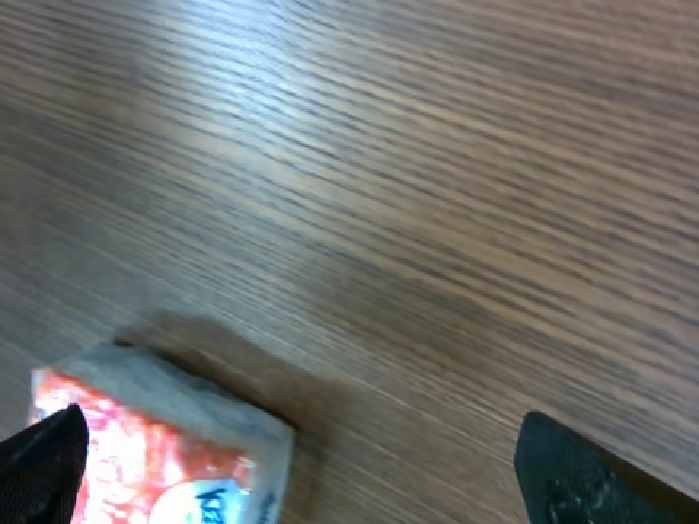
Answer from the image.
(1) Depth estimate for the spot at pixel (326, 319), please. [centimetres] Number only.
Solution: 13.1
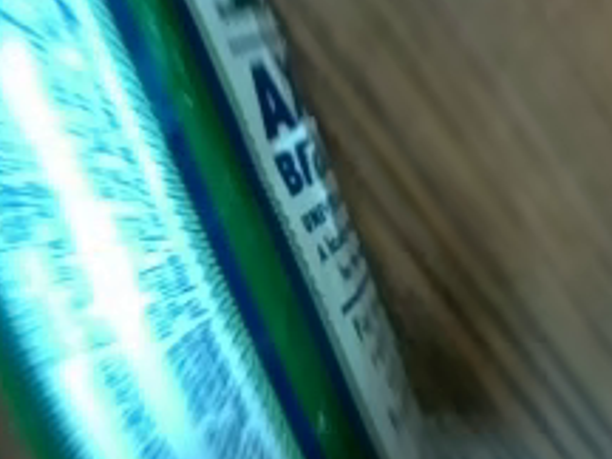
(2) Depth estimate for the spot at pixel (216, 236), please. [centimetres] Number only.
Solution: 6.8
